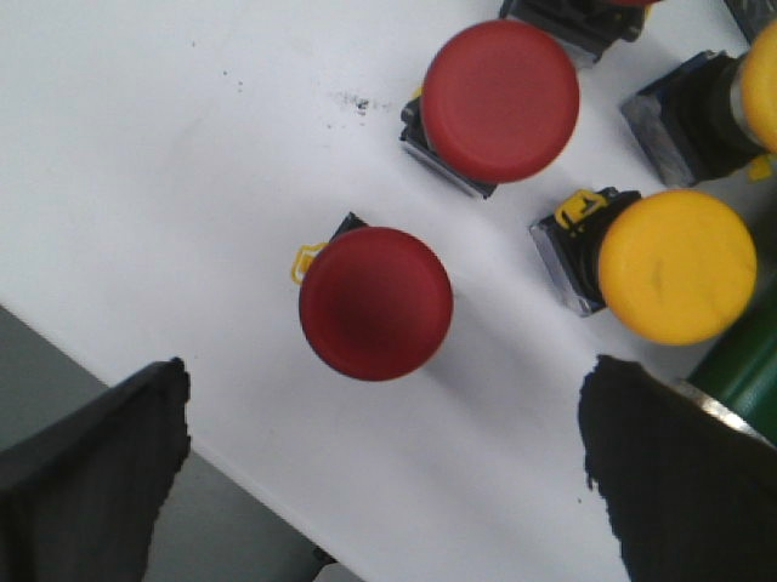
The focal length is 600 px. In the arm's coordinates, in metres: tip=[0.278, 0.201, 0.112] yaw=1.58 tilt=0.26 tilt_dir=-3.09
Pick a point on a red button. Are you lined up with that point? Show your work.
Red button: pixel (376, 303)
Going straight down, the gripper lands at: (386, 386)
Offset right in the image ≈ -0.004 m
Offset up in the image ≈ 0.021 m
Image right, in the arm's axes = (cos(yaw), sin(yaw)) = (cos(1.58), sin(1.58)) = (-0.009, 1.000)
Image up, in the arm's axes = (-sin(yaw), cos(yaw)) = (-1.000, -0.009)
Move = offset right · image right + offset up · image up = -0.004 · (-0.009, 1.000) + 0.021 · (-1.000, -0.009) = (-0.021, -0.004) m
Goal = tip + move = (0.278, 0.201) + (-0.021, -0.004) = (0.257, 0.197) m
Distance to move = √((-0.021)² + (-0.004)²) = 0.021 m
Lined up (within 0.02 m)? 0.021 ≥ 0.02, so no
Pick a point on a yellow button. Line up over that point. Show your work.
Yellow button: pixel (674, 264)
Going straight down, the gripper lands at: (386, 386)
Offset right in the image ≈ 0.068 m
Offset up in the image ≈ 0.033 m
Image right, in the arm's axes = (cos(yaw), sin(yaw)) = (cos(1.58), sin(1.58)) = (-0.009, 1.000)
Image up, in the arm's axes = (-sin(yaw), cos(yaw)) = (-1.000, -0.009)
Move = offset right · image right + offset up · image up = 0.068 · (-0.009, 1.000) + 0.033 · (-1.000, -0.009) = (-0.034, 0.068) m
Goal = tip + move = (0.278, 0.201) + (-0.034, 0.068) = (0.244, 0.269) m
Distance to move = √((-0.034)² + 0.068²) = 0.076 m
Lined up already (within 0.02 m)? 0.076 ≥ 0.02, so no
